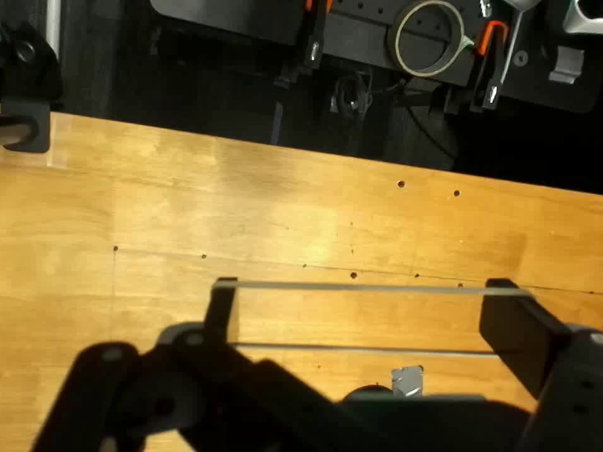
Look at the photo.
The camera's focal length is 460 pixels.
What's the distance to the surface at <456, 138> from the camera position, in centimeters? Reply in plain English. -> The distance from the camera to the surface at <456, 138> is 144.9 centimeters.
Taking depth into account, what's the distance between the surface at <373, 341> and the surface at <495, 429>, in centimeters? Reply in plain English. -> Going straight from the surface at <373, 341> to the surface at <495, 429> covers 56.6 centimeters.
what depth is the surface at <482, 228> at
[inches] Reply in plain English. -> Looking through the camera, the surface at <482, 228> is about 25.2 inches away.
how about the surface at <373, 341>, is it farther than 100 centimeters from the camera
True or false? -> False
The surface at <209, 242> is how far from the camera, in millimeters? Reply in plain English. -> The estimated depth of the surface at <209, 242> from the camera is 550 millimeters.
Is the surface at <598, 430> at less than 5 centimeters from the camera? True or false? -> False
